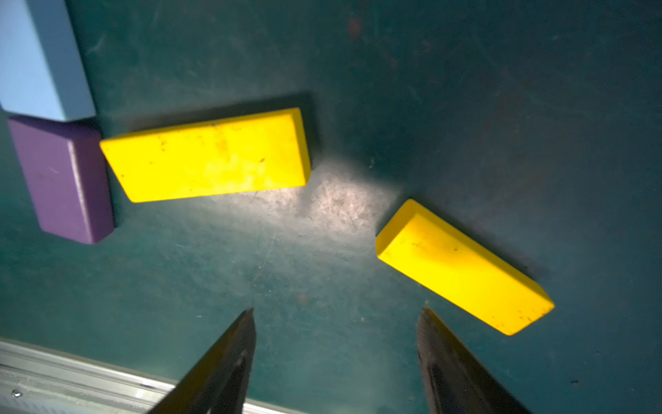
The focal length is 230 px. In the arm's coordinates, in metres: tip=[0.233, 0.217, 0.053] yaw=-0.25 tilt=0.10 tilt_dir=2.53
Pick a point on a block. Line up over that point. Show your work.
Block: at (421, 245)
Where the gripper would land: (338, 257)
Error right in the picture ~ 0.040 m
Error up in the picture ~ 0.022 m
Picture right, in the arm's axes = (cos(yaw), sin(yaw)) = (cos(-0.25), sin(-0.25)) = (0.969, -0.247)
Picture up, in the arm's axes = (-sin(yaw), cos(yaw)) = (0.247, 0.969)
Move = error right * picture right + error up * picture up = 0.040 * (0.969, -0.247) + 0.022 * (0.247, 0.969) = (0.044, 0.011) m
New position = tip + move = (0.233, 0.217) + (0.044, 0.011) = (0.277, 0.228) m
Distance to move = sqrt(0.044**2 + 0.011**2) = 0.045 m
Lined up to begin with (within 0.02 m)? 0.045 >= 0.02, so no
